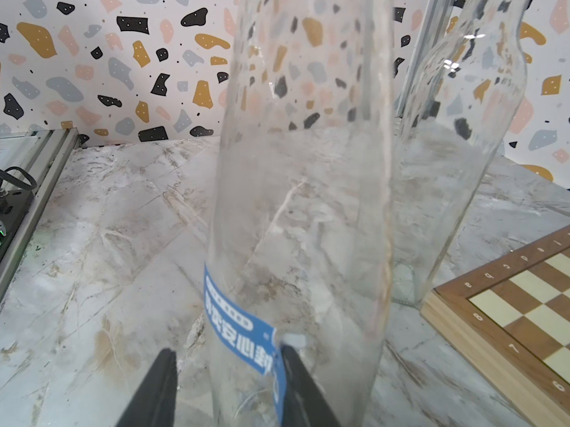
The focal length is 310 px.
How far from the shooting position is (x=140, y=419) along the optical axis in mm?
65

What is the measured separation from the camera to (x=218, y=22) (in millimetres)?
522

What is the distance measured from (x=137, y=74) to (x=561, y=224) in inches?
25.53

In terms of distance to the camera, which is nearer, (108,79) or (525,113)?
(108,79)

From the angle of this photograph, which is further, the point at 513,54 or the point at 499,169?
the point at 499,169

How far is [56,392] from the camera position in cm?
20.4

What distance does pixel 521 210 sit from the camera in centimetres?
45.2

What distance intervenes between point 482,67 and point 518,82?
2.1 cm

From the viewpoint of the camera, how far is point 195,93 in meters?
0.572

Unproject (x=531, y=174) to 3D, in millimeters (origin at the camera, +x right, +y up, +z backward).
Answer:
(354, 57, -529)

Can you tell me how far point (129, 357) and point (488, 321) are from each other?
0.275 m

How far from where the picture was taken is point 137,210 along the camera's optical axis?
36.4 cm

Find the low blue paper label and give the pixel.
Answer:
(236, 329)

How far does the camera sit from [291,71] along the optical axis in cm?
8.8

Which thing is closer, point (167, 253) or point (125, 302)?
point (125, 302)

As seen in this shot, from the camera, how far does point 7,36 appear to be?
0.408 m

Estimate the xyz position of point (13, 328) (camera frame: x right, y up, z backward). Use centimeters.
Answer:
(-23.1, -9.2, -23.0)

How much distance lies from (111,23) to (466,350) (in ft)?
2.018
